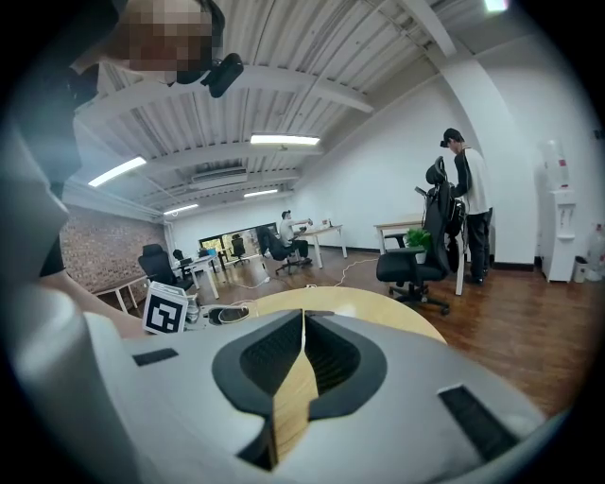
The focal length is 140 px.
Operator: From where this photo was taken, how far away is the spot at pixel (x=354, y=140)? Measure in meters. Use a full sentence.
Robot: The spot at pixel (x=354, y=140) is at a depth of 2.44 meters.
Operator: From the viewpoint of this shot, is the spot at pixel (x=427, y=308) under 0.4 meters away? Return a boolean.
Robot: False
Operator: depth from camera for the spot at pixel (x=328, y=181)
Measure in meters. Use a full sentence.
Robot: The depth of the spot at pixel (x=328, y=181) is 3.56 meters.
